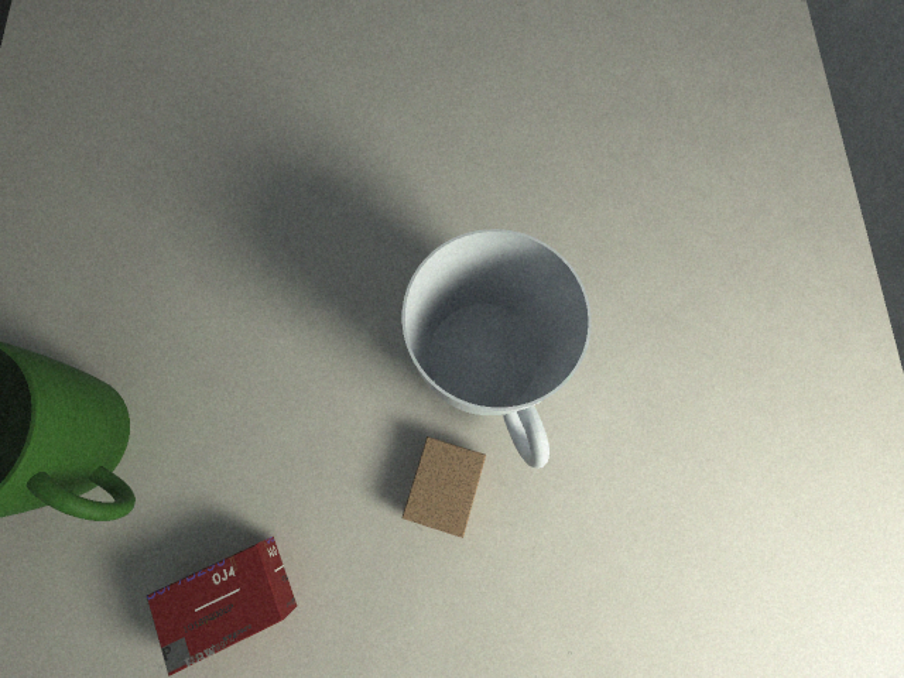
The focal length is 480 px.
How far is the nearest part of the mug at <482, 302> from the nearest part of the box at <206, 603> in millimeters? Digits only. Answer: 138
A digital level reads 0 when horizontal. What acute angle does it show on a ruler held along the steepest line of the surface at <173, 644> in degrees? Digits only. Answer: 0
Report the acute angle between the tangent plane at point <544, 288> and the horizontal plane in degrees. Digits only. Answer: 86
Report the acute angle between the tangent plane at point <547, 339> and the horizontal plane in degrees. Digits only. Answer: 83
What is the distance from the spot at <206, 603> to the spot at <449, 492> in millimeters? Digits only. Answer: 154
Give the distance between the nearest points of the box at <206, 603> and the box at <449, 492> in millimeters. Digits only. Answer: 82
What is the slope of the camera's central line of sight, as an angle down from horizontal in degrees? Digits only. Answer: 76
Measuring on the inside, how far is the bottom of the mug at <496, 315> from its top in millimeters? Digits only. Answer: 98
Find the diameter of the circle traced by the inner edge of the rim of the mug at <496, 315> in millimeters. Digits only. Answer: 94
